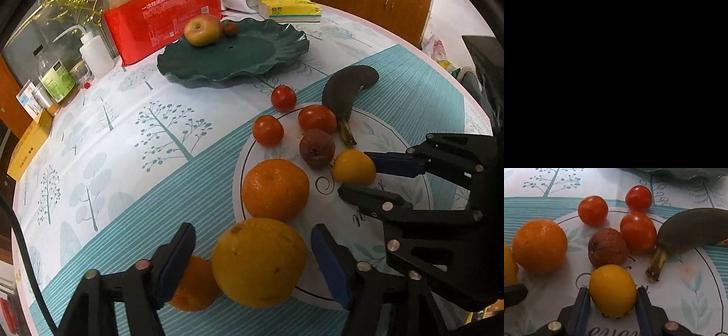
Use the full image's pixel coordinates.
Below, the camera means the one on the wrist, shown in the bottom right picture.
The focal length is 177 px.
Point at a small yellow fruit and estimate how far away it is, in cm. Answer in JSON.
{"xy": [613, 290], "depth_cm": 10.7}
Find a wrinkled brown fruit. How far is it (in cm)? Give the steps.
Position in the image: (607, 247)
Edge pixels: (587, 249), (626, 244)
Span in pixels = sqrt((626 - 587)^2 + (249 - 244)^2) = 39 px
True span: about 3.0 cm
Depth = focal length * true span / span in pixels = 177 * 3.0 / 39 = 13.6 cm
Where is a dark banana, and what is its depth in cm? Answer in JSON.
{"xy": [712, 231], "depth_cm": 14.0}
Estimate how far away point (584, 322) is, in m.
0.093
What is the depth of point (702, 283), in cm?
13.8
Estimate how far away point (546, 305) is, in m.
0.127
